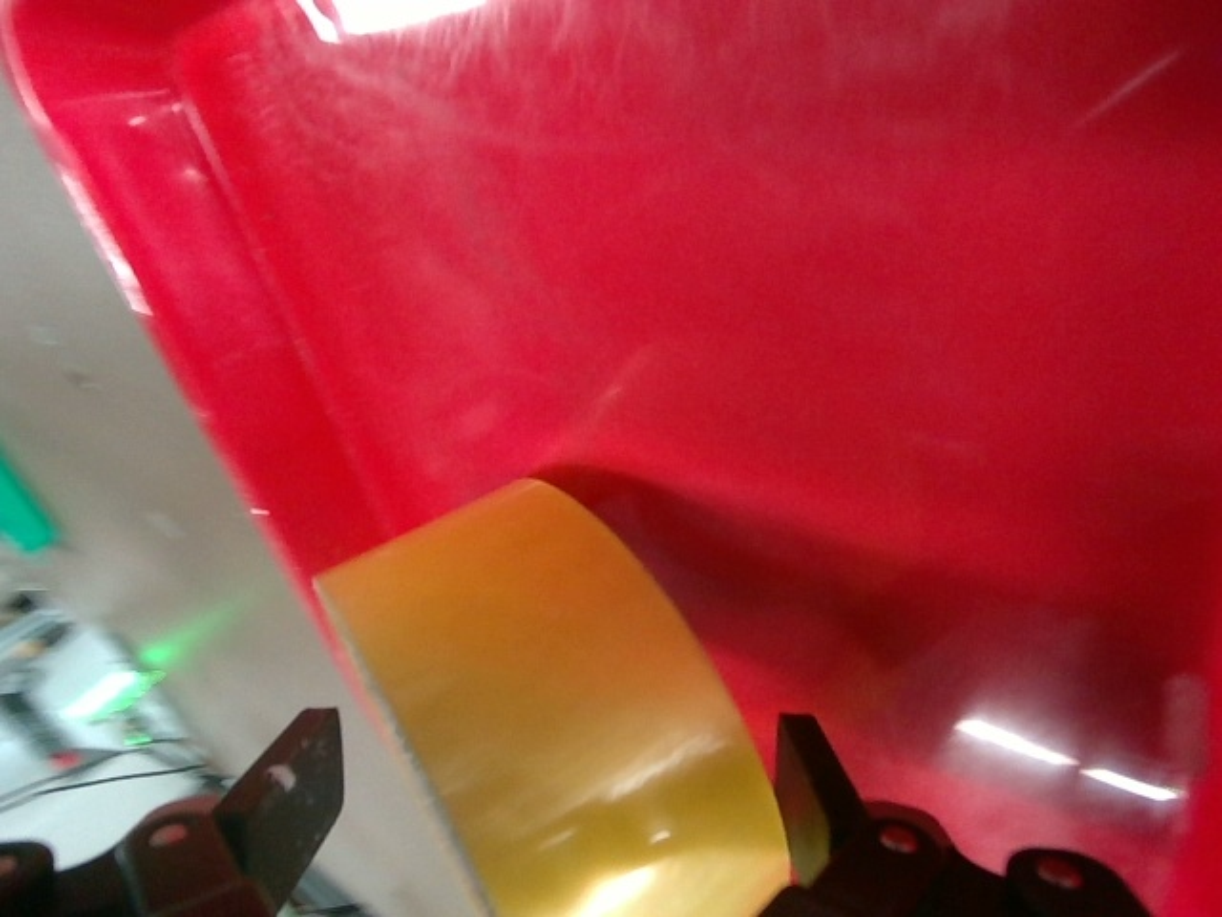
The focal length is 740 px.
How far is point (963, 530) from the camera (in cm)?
11.5
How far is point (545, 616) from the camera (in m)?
0.131
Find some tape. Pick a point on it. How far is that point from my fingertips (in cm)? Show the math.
Where the fingertips would meet: pixel (567, 730), depth: about 16.4 cm
Tape: pixel (573, 671), depth: about 12.6 cm
Forward = object depth - fingertip depth = 12.6 - 16.4 = -3.8 cm
Right of the fingertips: about 0.4 cm
Down from the fingertips: about -2.4 cm
Straight-line distance = sqrt(forward^2 + right^2 + down^2) = sqrt((-3.8)^2 + 0.4^2 + (-2.4)^2) = 4.5 cm
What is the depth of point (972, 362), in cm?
10.0
